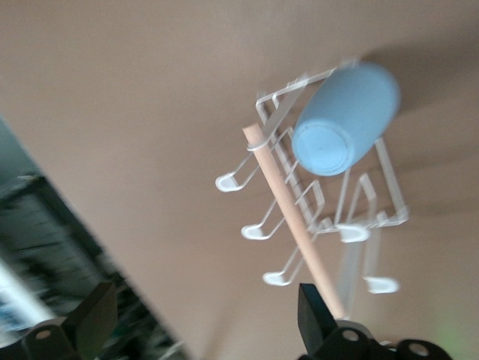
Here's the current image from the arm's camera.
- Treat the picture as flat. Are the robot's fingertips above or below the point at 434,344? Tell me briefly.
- In the picture, the robot's fingertips are above the point at 434,344.
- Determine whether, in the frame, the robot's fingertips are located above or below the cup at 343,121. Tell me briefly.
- In the frame, the robot's fingertips are below the cup at 343,121.
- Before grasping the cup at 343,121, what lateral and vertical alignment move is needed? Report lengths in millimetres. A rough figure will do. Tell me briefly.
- 100 mm to the right and 104 mm up.
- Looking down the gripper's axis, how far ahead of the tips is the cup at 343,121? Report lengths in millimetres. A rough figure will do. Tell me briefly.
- 80 mm forward.
